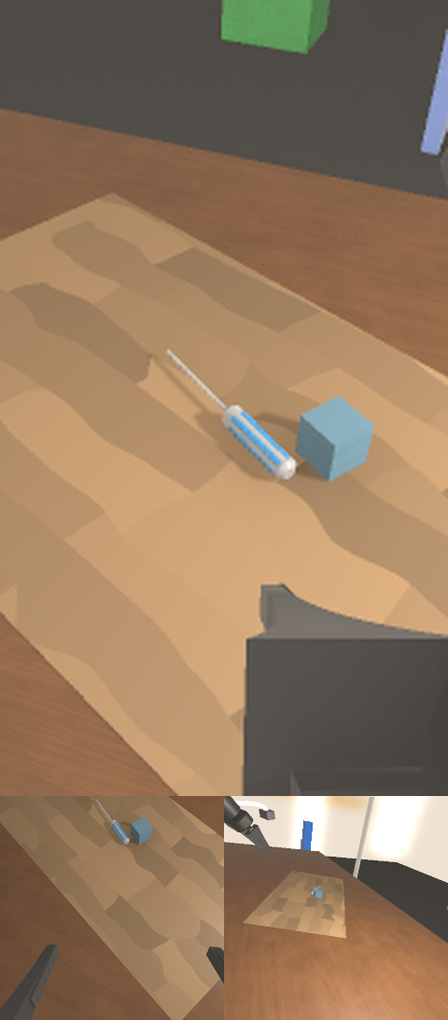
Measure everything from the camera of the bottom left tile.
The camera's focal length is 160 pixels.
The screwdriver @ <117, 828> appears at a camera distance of 33cm.
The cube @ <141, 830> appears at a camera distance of 30cm.
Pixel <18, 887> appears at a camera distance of 33cm.
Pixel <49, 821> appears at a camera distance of 37cm.
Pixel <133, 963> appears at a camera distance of 28cm.
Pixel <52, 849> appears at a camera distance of 35cm.
